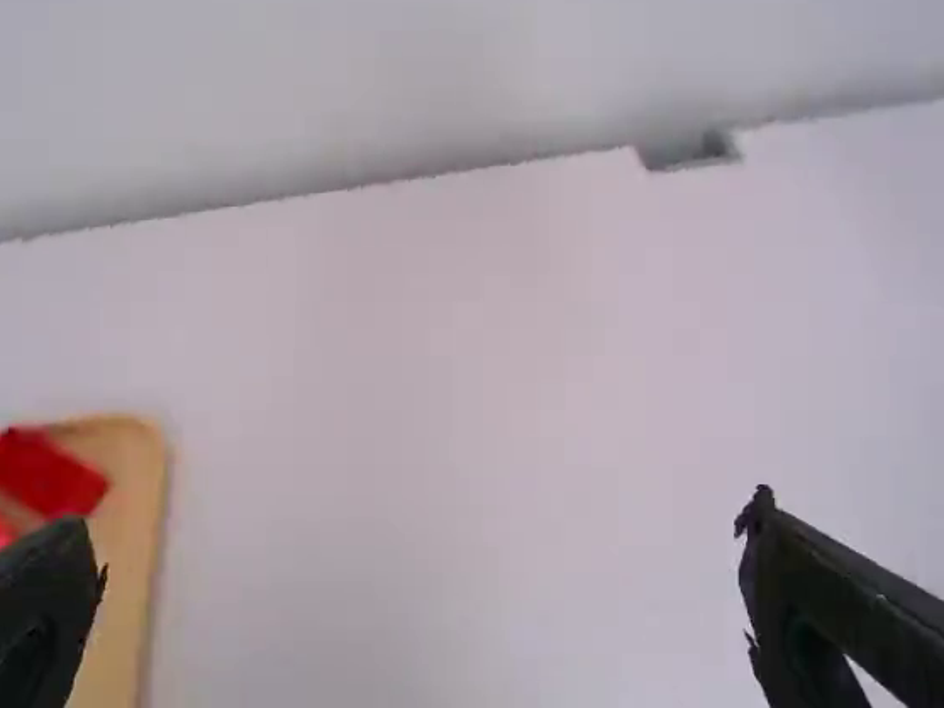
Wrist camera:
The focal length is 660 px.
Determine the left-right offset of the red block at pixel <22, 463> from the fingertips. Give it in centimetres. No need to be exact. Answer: 21 cm to the left, roughly.
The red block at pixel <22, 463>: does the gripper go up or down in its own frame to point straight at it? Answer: Shift down.
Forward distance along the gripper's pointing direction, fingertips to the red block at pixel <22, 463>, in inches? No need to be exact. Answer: 8 in or so.
